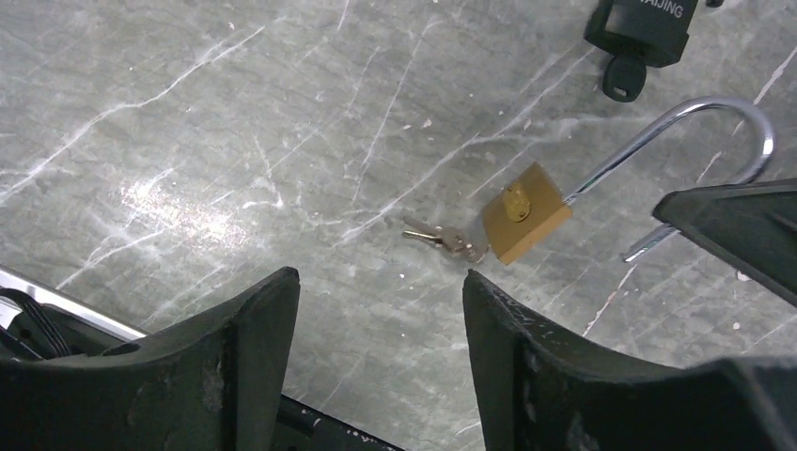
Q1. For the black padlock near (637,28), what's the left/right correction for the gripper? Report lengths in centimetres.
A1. Looks like 14.6 centimetres to the right.

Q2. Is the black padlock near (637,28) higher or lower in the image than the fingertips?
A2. In the image, the black padlock near (637,28) appears higher than the fingertips.

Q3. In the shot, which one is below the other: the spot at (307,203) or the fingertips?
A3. In the shot, the fingertips are below the spot at (307,203).

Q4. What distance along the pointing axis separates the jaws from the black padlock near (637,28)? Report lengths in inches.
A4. About 6.3 inches, forward only.

